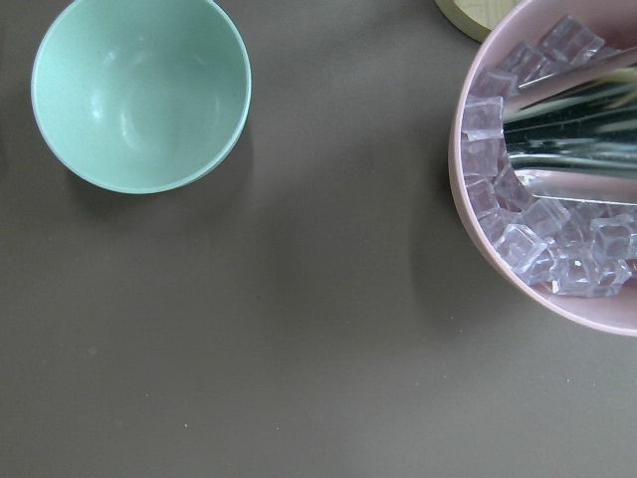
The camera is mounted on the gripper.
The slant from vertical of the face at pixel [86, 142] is 28 deg.
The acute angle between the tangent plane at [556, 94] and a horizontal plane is 38 deg.
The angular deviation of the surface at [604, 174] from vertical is 48 deg.
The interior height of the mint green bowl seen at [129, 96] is 0.050 m.
